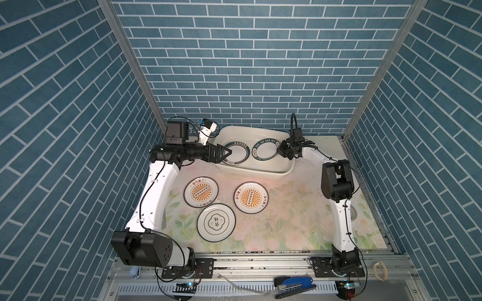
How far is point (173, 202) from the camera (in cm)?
94.1
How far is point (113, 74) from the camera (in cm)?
76.9
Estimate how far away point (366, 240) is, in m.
0.828
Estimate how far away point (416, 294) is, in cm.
70.5
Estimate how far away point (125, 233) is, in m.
0.395
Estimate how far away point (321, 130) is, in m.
1.240
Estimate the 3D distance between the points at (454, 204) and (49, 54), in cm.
130.3
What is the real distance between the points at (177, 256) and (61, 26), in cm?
77.6
